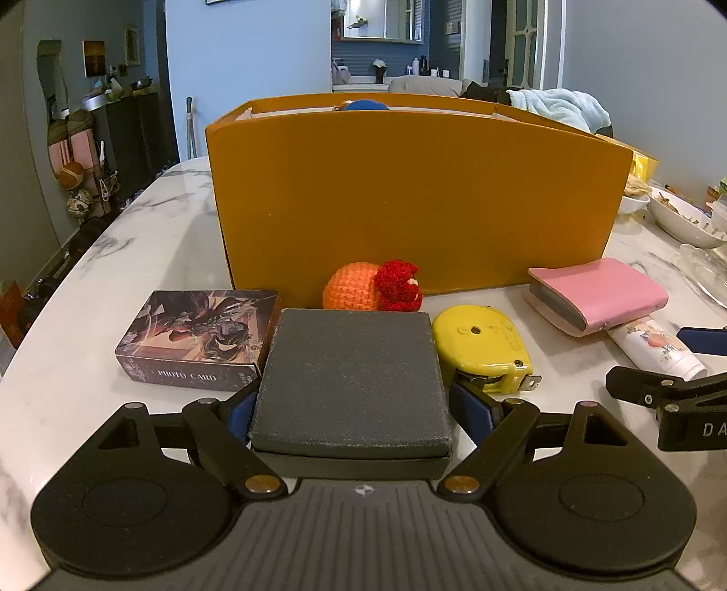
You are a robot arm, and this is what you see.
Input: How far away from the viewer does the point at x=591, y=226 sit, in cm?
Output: 21.3
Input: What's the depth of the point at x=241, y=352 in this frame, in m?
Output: 0.150
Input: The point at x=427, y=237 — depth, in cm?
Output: 19.5
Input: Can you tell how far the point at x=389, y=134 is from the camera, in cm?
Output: 15.4
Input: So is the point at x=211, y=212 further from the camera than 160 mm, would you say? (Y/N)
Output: Y.
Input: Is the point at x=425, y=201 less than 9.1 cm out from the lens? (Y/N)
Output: N.
